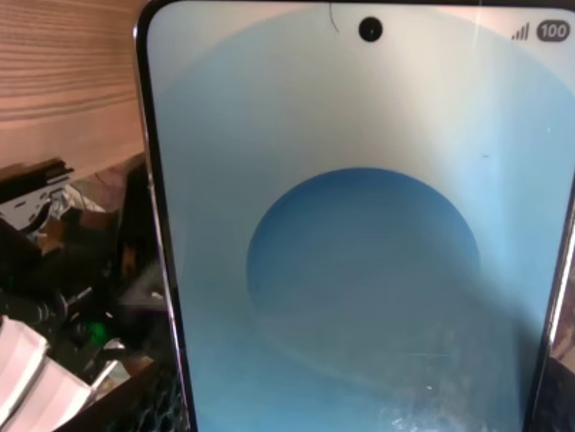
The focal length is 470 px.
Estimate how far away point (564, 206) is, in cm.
7.7
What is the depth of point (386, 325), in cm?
8.5
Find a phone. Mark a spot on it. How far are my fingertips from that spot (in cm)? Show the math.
Where the fingertips would meet: at (353, 378), depth: about 9.5 cm
Phone: at (372, 118), depth: about 7.3 cm
Ahead = object depth - fingertip depth = 7.3 - 9.5 = -2.2 cm
Right of the fingertips: about 0.3 cm
Down from the fingertips: about -4.9 cm
Distance = sqrt(ahead^2 + right^2 + down^2) = sqrt((-2.2)^2 + 0.3^2 + (-4.9)^2) = 5.4 cm
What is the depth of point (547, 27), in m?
0.07
